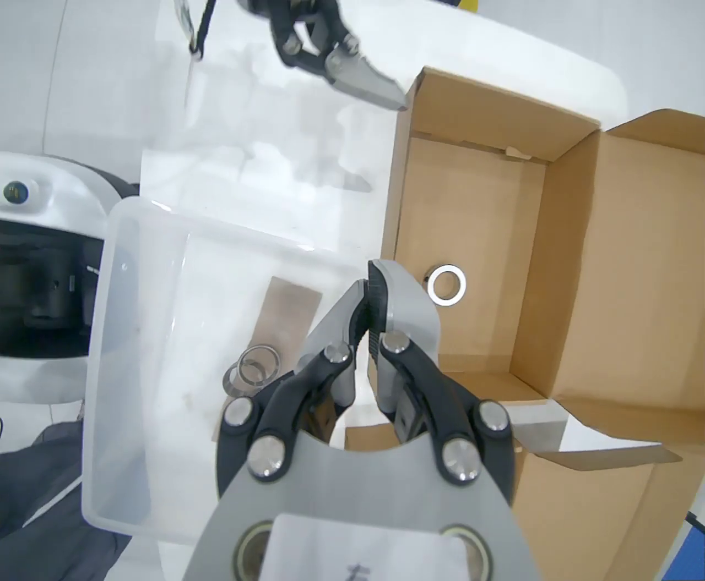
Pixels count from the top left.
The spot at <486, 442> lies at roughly 64 millimeters from the camera.
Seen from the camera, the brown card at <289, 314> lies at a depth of 306 millimeters.
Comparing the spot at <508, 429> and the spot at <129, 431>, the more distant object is the spot at <129, 431>.
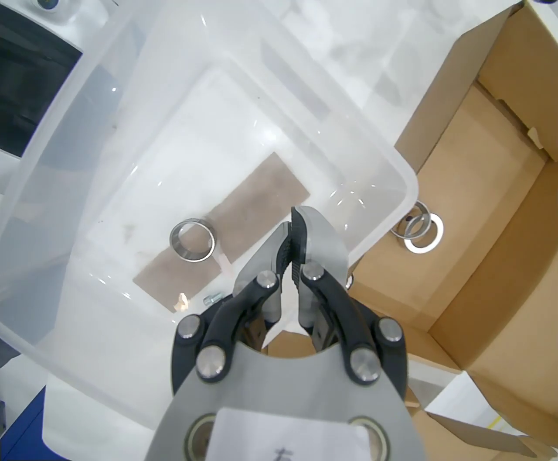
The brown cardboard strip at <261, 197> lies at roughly 225 millimeters from the camera.
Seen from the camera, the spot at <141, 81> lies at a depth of 183 millimeters.
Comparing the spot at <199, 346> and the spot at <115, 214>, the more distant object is the spot at <115, 214>.
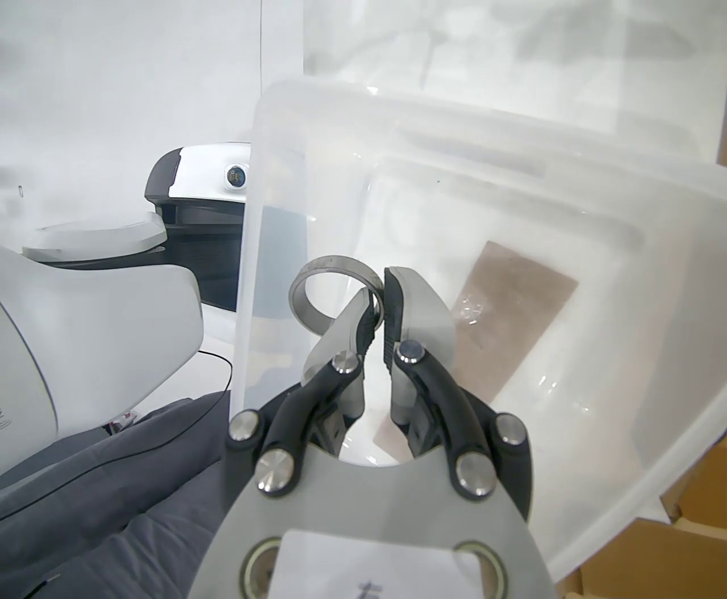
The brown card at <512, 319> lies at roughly 187 millimeters from the camera.
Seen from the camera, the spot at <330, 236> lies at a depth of 231 millimeters.
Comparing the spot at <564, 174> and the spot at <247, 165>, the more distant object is the spot at <247, 165>.
